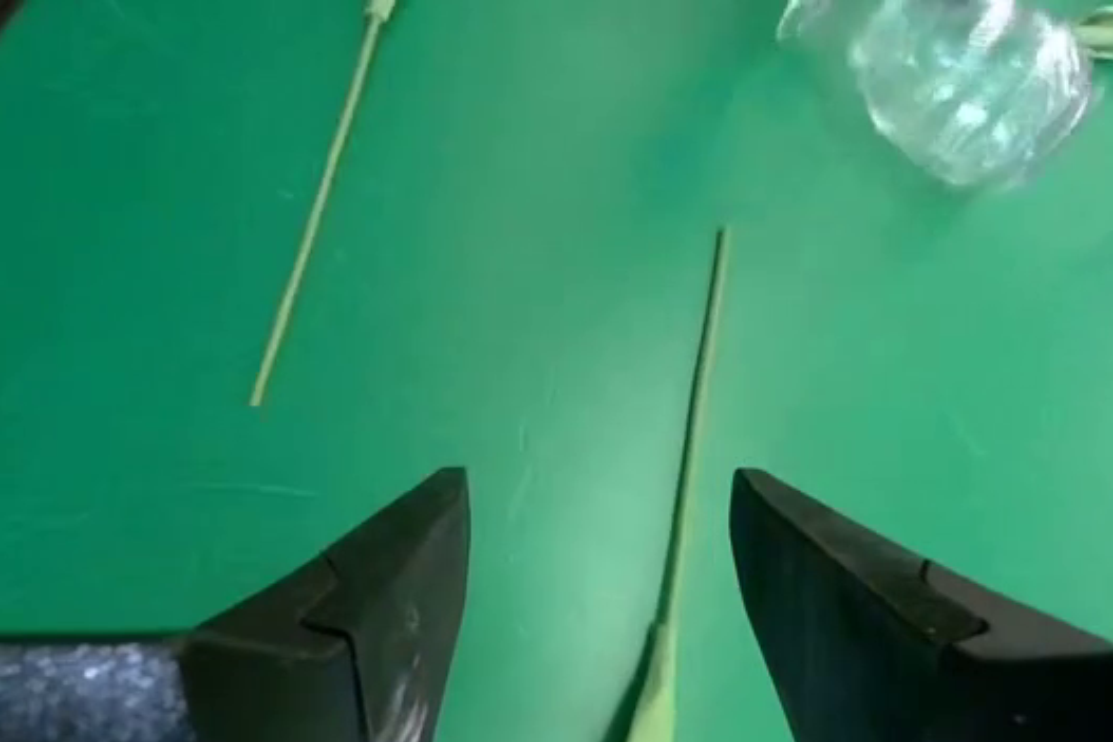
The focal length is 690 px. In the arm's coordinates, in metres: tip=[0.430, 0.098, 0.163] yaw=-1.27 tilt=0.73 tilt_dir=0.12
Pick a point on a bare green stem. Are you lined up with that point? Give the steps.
Bare green stem: pixel (691, 476)
Going straight down, the gripper lands at: (499, 579)
Offset right in the picture ≈ 0.077 m
Offset up in the picture ≈ 0.042 m
Picture right, in the arm's axes = (cos(yaw), sin(yaw)) = (cos(-1.27), sin(-1.27)) = (0.296, -0.955)
Picture up, in the arm's axes = (-sin(yaw), cos(yaw)) = (0.955, 0.296)
Move = offset right * picture right + offset up * picture up = 0.077 * (0.296, -0.955) + 0.042 * (0.955, 0.296) = (0.063, -0.061) m
Goal = tip + move = (0.430, 0.098) + (0.063, -0.061) = (0.493, 0.037) m
Length of the move = sqrt(0.063^2 + (-0.061)^2) = 0.088 m
Lined up (within 0.02 m)? 0.088 >= 0.02, so no
